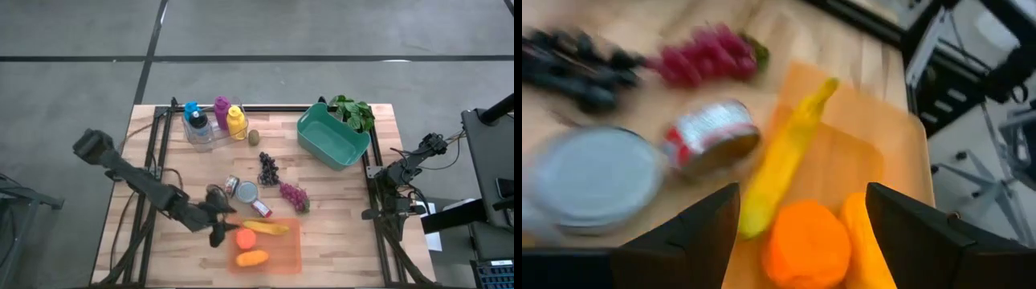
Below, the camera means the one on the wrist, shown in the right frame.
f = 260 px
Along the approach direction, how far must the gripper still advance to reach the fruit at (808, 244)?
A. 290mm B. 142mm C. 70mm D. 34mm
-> C.
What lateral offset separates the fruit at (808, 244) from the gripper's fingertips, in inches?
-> right by 0.4in
